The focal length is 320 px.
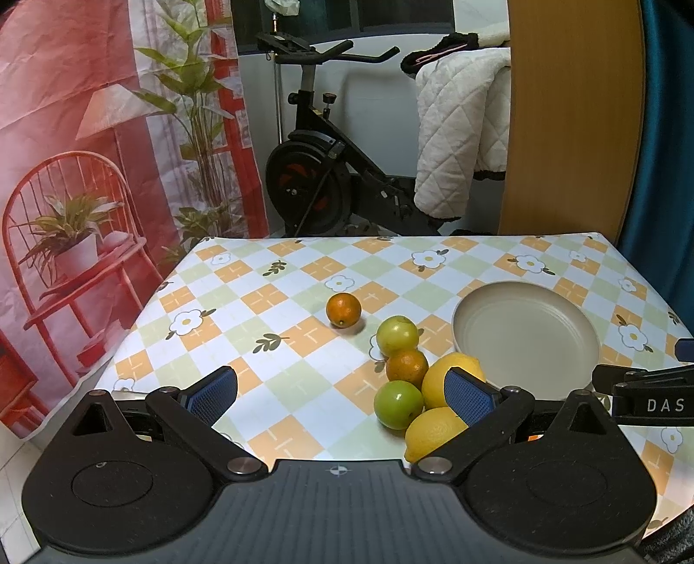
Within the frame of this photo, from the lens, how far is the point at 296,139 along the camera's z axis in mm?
1228

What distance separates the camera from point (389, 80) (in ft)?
3.798

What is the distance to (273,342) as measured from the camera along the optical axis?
397 mm

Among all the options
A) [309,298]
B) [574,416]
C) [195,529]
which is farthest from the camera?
[309,298]

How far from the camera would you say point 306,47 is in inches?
40.56

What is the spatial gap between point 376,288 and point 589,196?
0.549m

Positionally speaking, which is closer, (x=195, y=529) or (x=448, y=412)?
(x=195, y=529)

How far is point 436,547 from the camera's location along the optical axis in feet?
0.122

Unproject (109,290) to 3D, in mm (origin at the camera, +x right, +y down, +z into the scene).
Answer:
(-669, -8, 773)

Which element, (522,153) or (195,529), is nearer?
(195,529)

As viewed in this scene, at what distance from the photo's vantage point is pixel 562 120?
0.483m

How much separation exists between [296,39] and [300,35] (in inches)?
14.37

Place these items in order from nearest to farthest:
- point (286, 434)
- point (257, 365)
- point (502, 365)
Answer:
point (286, 434)
point (502, 365)
point (257, 365)

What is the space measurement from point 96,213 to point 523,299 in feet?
3.204

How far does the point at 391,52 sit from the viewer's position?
1.002 metres

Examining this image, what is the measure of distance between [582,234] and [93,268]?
1229 mm

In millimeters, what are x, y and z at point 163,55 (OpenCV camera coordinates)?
(-511, -691, 648)

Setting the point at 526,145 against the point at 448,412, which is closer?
the point at 448,412

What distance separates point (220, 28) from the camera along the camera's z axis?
0.747 metres

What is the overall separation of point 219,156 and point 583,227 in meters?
1.086

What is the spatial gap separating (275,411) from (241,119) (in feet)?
3.374

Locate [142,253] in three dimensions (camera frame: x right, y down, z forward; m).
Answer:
(-0.593, -0.121, 0.845)

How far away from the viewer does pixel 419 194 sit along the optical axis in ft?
2.972
